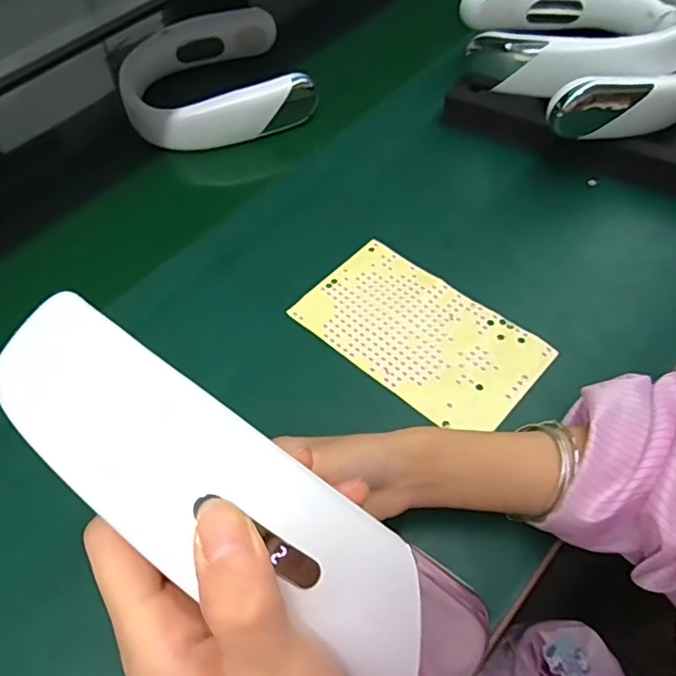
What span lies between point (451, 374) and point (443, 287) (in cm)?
8.7

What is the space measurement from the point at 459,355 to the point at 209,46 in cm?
51.0

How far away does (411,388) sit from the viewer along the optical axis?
421 millimetres

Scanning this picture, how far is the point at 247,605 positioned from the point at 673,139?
59.8 centimetres

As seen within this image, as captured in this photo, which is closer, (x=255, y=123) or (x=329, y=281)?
(x=329, y=281)

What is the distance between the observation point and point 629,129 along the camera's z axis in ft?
1.76

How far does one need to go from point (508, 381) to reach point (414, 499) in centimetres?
14.0

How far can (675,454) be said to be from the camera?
315mm

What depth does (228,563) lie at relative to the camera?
0.420 ft

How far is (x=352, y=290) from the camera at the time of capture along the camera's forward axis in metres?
0.48

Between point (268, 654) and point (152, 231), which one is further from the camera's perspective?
point (152, 231)

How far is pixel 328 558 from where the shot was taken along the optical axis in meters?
0.15

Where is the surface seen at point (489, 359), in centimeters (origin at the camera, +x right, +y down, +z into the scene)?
(11.6, 1.8, 43.6)

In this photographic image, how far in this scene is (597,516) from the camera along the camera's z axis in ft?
1.04

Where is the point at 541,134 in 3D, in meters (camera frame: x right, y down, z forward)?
(0.195, -0.196, 0.568)

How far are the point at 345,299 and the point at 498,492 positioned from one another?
20.8 cm

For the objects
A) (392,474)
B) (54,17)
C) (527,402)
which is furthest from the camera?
(54,17)

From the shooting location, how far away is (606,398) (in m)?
0.35

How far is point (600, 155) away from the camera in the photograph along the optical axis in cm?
55.4

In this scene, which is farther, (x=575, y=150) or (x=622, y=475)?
(x=575, y=150)

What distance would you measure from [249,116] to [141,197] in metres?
0.15

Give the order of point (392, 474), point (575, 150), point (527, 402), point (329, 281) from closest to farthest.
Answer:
1. point (392, 474)
2. point (527, 402)
3. point (329, 281)
4. point (575, 150)

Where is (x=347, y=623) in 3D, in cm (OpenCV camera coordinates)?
(0.3, 8.6, 15.7)
